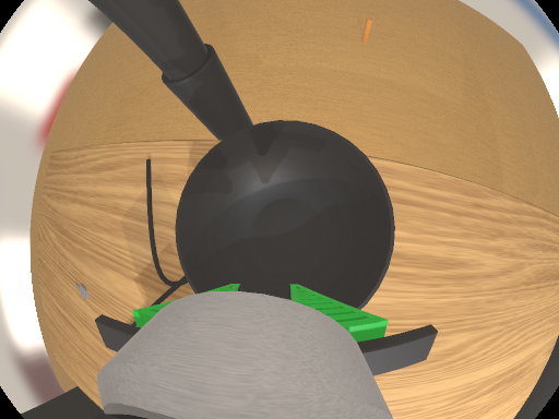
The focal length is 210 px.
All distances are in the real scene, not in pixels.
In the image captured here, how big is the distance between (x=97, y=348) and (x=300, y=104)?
1.458m

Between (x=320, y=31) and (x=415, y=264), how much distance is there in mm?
1944

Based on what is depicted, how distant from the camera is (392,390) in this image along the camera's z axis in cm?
15.9

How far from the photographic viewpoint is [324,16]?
1295 millimetres

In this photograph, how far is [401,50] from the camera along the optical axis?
3.831 ft

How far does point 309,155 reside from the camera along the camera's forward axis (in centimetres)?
17.1

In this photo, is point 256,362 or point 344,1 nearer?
point 256,362

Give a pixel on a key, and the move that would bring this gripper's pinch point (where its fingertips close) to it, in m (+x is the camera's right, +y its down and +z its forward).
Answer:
(83, 291), offset (-0.343, 0.101, 0.115)

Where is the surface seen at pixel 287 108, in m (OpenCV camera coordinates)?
(0.053, -0.650, 1.216)

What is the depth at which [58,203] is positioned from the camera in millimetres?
266

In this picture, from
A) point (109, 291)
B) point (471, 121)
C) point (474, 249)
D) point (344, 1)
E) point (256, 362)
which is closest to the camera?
point (256, 362)

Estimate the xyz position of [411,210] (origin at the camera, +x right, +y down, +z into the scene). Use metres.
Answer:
(0.138, 0.001, 0.185)

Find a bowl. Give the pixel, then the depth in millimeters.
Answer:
(286, 215), 197 millimeters

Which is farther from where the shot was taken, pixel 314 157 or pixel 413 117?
pixel 413 117

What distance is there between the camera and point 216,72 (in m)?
0.242

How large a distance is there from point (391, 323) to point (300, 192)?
0.172 m

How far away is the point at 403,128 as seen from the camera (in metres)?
1.107

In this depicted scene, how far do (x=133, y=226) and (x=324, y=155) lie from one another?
248 mm

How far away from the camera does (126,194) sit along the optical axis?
232mm
